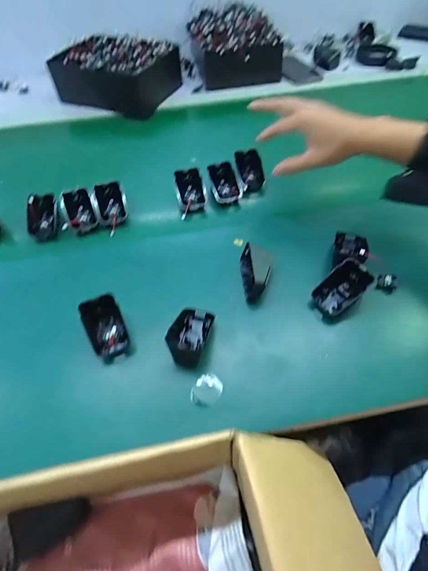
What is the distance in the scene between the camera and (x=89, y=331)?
0.398m

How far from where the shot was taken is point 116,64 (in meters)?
0.741

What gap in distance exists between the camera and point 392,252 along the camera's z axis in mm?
483

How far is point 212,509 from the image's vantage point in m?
0.341

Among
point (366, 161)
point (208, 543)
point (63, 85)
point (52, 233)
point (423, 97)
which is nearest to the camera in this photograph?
point (208, 543)

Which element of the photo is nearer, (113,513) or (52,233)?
(113,513)

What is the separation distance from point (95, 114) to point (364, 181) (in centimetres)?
60.2

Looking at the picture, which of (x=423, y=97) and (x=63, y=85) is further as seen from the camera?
(x=423, y=97)

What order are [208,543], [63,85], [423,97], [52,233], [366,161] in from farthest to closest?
[423,97]
[63,85]
[52,233]
[366,161]
[208,543]

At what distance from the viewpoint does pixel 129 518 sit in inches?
13.80

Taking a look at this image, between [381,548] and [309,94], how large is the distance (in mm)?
867

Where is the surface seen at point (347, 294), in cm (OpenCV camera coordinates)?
(16.8, 1.1, 43.1)

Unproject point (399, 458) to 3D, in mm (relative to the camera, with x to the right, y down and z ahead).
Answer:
(260, 243, 482)

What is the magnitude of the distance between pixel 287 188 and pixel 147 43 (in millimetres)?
539

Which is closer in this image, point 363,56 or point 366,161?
point 366,161

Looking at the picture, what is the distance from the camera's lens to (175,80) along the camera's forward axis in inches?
32.68

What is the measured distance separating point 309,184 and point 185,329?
0.896ft

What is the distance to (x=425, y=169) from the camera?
0.425 metres

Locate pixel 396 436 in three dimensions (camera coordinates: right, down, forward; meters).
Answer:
(0.264, 0.218, 0.497)

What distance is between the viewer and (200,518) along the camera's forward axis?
33.8cm

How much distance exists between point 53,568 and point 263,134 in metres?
0.560

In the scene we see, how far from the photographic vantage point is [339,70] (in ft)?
2.809

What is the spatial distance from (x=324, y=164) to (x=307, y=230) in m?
0.099
